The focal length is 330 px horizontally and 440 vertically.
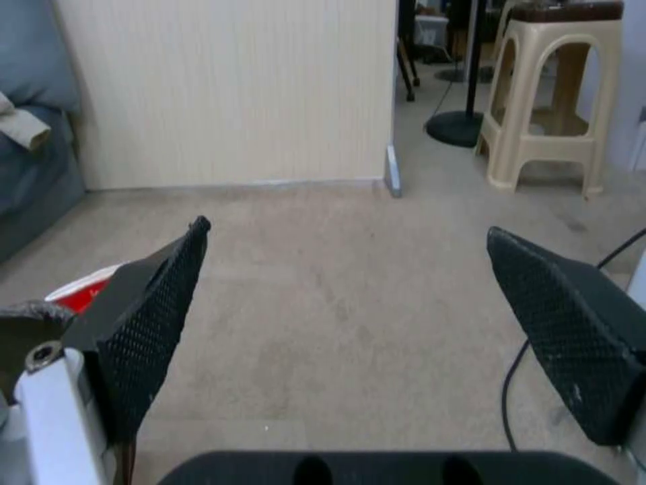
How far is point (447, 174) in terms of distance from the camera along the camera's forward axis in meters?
1.295

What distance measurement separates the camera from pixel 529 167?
4.336 feet

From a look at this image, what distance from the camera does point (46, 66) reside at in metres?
1.038

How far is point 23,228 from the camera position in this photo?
1.006m

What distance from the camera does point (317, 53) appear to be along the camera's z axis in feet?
3.679

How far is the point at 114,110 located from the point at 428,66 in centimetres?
266.8

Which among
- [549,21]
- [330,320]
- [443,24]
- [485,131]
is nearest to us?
[330,320]

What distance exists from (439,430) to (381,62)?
2.979ft

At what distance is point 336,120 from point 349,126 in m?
0.052

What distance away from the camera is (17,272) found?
93.7 cm

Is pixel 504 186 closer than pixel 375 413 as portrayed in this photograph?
No

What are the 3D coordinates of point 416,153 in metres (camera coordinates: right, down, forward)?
(0.406, -0.296, 1.475)

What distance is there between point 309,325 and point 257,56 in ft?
2.463

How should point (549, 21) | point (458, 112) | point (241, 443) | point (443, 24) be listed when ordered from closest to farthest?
point (241, 443), point (549, 21), point (458, 112), point (443, 24)

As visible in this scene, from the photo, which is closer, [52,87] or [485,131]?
[52,87]

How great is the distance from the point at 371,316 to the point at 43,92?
3.801ft

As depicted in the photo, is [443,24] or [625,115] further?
[443,24]

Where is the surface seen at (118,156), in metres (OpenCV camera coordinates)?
(-0.791, -0.246, 1.254)

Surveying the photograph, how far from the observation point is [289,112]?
1193 millimetres

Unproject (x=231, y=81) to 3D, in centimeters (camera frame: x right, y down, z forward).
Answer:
(-32.8, -42.3, 115.4)

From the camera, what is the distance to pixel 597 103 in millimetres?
1070

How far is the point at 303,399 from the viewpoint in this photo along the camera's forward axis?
0.608 metres

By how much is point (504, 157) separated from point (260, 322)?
0.957m
